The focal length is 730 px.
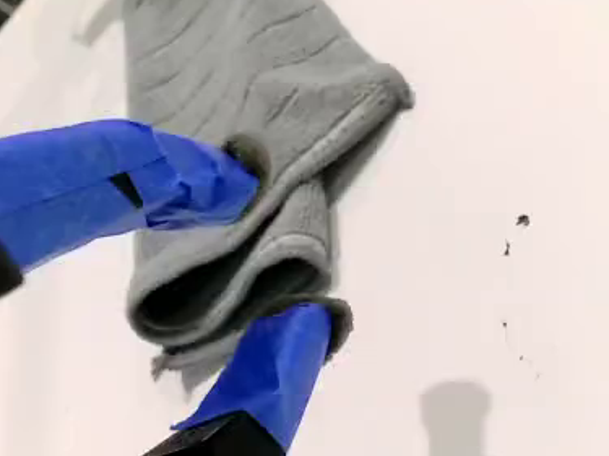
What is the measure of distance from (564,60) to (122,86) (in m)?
0.266

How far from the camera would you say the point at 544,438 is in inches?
6.49

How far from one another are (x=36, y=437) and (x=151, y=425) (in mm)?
83

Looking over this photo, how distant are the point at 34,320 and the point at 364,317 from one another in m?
0.217

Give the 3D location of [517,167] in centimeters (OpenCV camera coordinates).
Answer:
(5.9, -1.7, 20.1)

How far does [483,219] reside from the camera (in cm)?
20.2

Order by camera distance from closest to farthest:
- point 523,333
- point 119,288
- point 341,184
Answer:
point 523,333 → point 341,184 → point 119,288

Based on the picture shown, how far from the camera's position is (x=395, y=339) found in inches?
8.17

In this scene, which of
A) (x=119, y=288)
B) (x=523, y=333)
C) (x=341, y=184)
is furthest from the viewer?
(x=119, y=288)

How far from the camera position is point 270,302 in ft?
0.803

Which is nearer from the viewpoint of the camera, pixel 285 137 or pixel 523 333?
pixel 523 333

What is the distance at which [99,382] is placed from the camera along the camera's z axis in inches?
12.19

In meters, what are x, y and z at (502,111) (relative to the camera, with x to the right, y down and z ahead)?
(0.058, -0.035, 0.212)

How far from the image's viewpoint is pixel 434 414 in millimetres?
188

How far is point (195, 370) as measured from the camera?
269 mm

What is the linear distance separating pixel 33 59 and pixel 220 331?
0.347m

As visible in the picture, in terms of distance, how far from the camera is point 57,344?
13.75 inches

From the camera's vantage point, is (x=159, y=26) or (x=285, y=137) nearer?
(x=285, y=137)

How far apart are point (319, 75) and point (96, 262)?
0.149 metres

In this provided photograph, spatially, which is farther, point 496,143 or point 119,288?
point 119,288

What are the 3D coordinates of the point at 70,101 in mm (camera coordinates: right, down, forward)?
(-136, -74, 452)

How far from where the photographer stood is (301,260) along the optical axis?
24.3 cm

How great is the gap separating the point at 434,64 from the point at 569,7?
0.048 m
